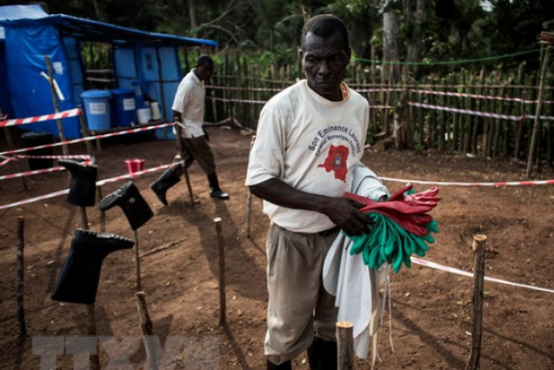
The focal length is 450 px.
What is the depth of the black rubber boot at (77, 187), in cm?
287.9
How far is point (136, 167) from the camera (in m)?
6.20
